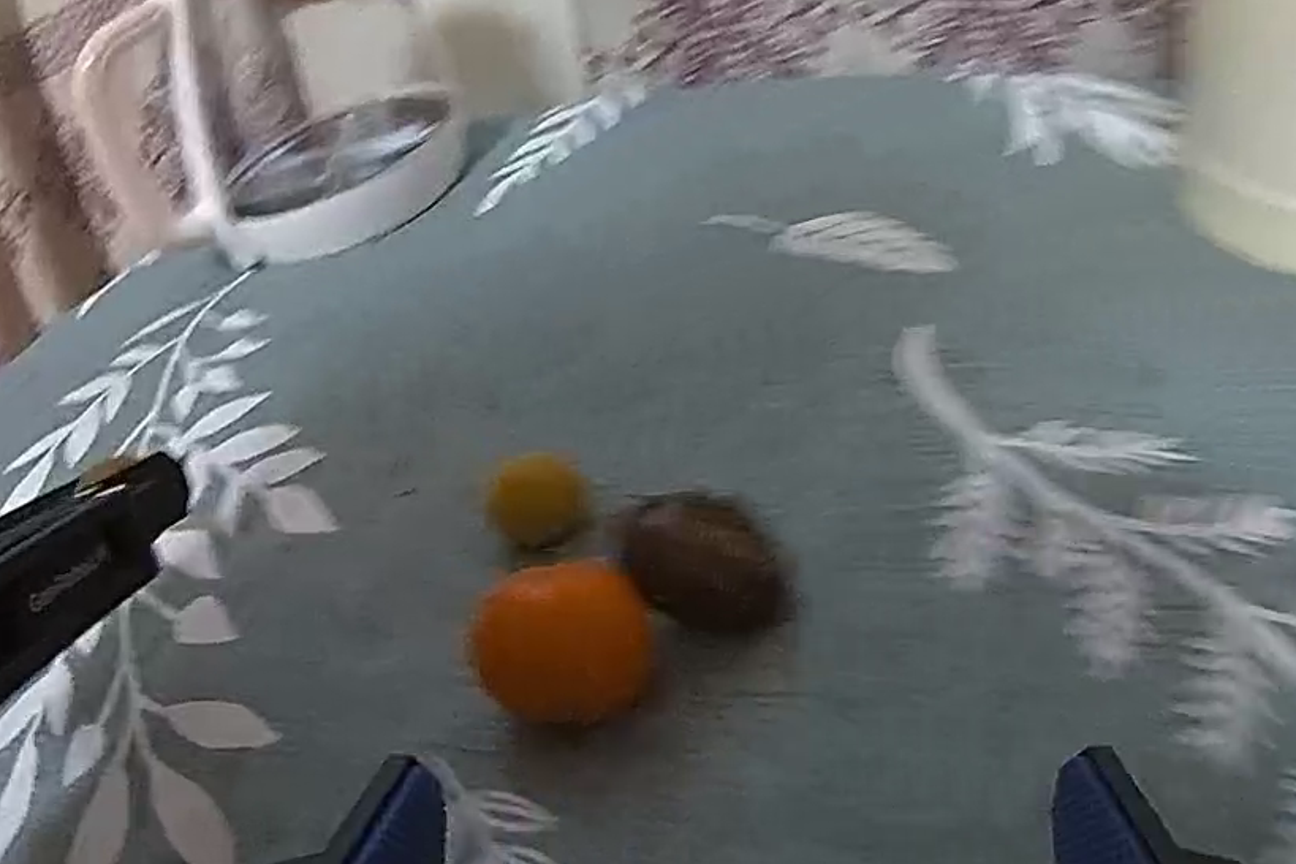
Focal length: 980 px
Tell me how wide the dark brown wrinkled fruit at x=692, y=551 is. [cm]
3.7
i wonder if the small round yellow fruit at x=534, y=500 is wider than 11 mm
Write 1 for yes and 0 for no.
1
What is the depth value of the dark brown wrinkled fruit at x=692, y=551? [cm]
21.5
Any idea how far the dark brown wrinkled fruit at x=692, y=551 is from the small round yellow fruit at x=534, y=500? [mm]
61
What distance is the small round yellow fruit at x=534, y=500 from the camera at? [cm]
25.5
